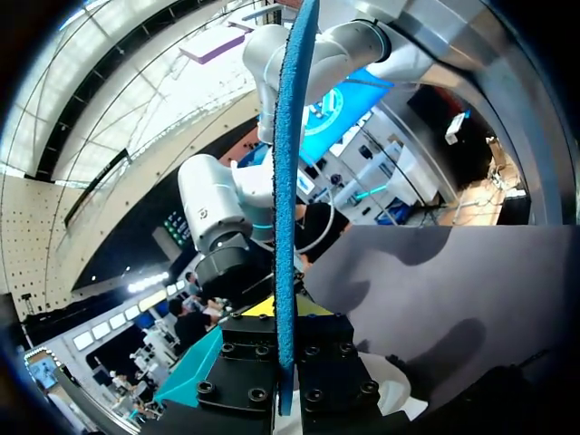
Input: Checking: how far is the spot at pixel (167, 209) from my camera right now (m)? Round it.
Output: 5.3 meters
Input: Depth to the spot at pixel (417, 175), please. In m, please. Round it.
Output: 1.5 meters
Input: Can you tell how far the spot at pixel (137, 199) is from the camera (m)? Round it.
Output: 4.6 meters
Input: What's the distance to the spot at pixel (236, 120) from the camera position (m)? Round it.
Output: 5.2 meters
